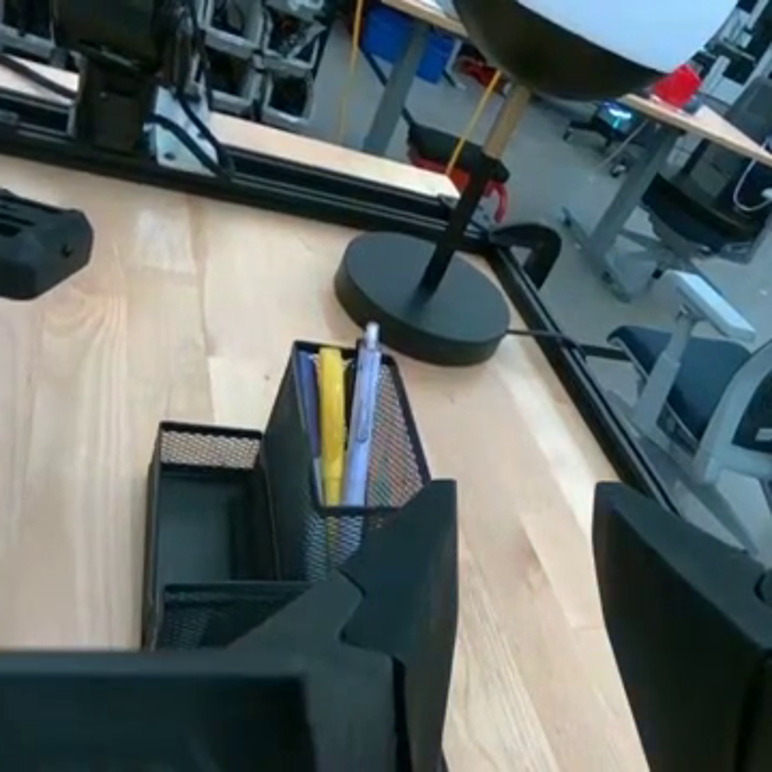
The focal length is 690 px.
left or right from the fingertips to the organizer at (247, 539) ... Left.
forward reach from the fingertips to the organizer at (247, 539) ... 205 mm.
